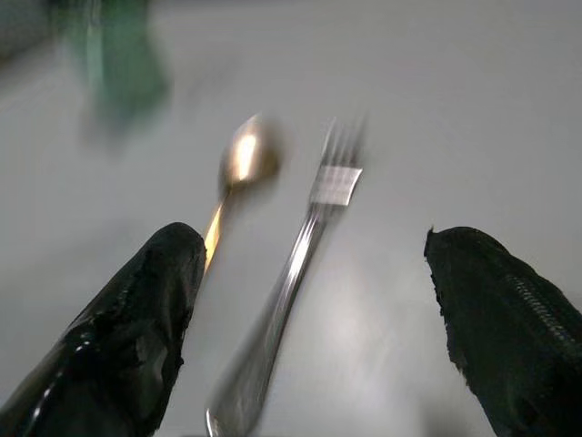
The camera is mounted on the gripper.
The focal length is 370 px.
- I'm checking: the point at (x=240, y=179) further than 10cm from the camera? Return JSON.
- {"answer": true}
- Which is nearest the camera out of the point at (x=518, y=321) and the point at (x=336, y=218)? Return JSON.
- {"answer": "point at (x=518, y=321)"}
- dist the point at (x=240, y=179) to the point at (x=518, y=321), in centimeters? Return JSON.
- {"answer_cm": 17.2}
- Assess if the point at (x=121, y=370) is at a larger distance from the camera than the point at (x=169, y=238). Return JSON.
- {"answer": false}
- What depth would a depth sensor at the camera report for the point at (x=188, y=299), in centimeters? Return JSON.
- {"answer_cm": 8.7}
- Looking at this photo, what's the depth of the point at (x=388, y=171), in centimeters? Return JSON.
- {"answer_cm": 19.8}
- How far is the point at (x=169, y=238) to the point at (x=388, y=171), in centimeters? Return JSON.
- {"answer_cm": 14.0}
